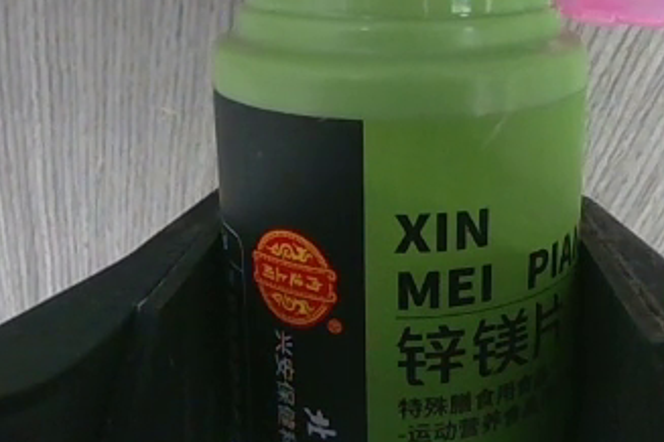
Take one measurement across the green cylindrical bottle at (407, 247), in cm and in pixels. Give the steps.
Actual size: about 4.3 cm
Opposite edges: (226, 247), (577, 247)
Size in the image = 577 - 226 = 351 px
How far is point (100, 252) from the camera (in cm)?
23.9
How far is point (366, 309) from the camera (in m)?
0.10
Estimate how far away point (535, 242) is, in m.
0.10
